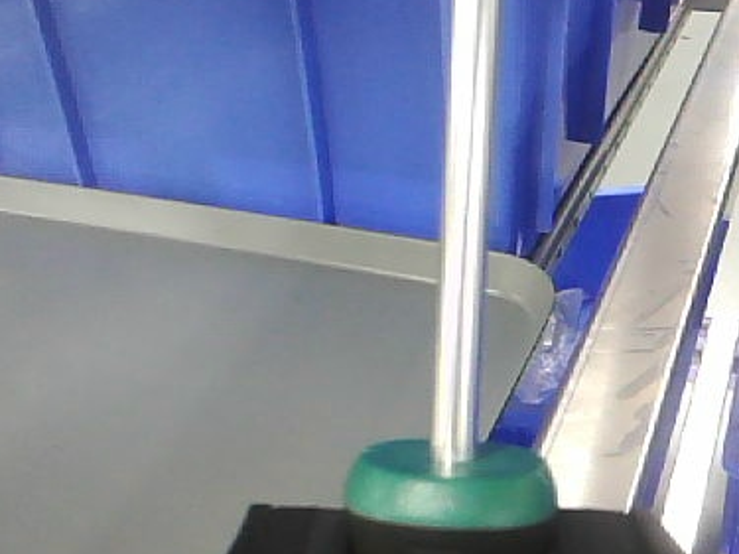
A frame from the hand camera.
Question: Depth to the point at (148, 186), please. In inches, please. Round it. Reply in plain English.
Answer: Depth: 20 inches.

Question: Camera-to-point at (645, 273) range (inches)? Round it. Reply in plain English.
Answer: Around 16 inches.

Question: At what distance from the camera does the point at (434, 144) appear (inches)? Round it. Reply in plain English.
Answer: Looks like 17 inches.

Question: What's the camera depth reading for the point at (152, 12) (inches)? Round it. Reply in plain English.
Answer: Somewhere near 18 inches.

Question: What is the true 3D distance from the point at (229, 158) to the point at (434, 144) (inches)? Round it. Reply in plain English.
Answer: Roughly 4 inches in a straight line.

Question: i need the depth for the point at (617, 6)
In inches, please. Round it. Reply in plain English.
Answer: It's roughly 20 inches from the lens.

Question: camera to the point at (229, 158) distance pls
In inches, please. Round it. Reply in plain English.
Answer: The point at (229, 158) sits about 19 inches away.

Question: How far off is the point at (671, 140) from whoever took this picture (inches)? Round it. Reply in plain English.
Answer: The camera is 20 inches from the point at (671, 140).

